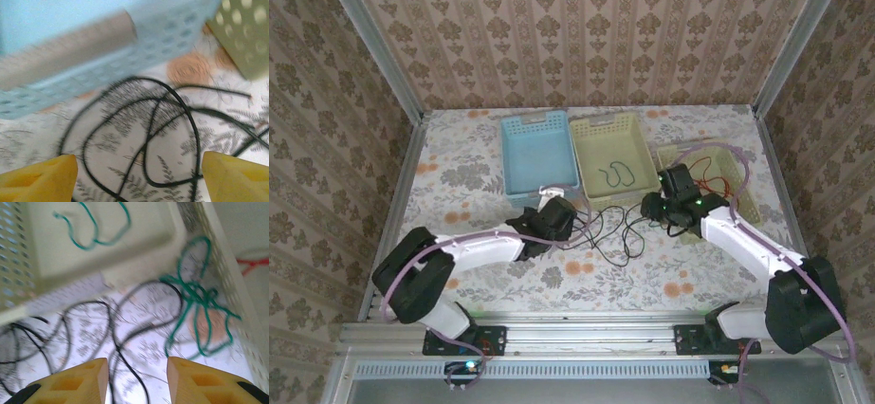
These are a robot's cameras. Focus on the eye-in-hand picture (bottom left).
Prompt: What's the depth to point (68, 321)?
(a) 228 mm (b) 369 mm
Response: (a) 228 mm

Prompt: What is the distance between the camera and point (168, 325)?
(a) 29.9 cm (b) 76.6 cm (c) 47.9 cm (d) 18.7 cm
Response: (d) 18.7 cm

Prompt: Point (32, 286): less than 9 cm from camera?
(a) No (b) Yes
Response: (a) No

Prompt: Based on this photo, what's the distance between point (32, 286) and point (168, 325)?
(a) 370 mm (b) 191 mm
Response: (b) 191 mm

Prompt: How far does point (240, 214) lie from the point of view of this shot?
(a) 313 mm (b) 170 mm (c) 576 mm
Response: (b) 170 mm

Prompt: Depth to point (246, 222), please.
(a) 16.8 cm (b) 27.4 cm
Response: (a) 16.8 cm

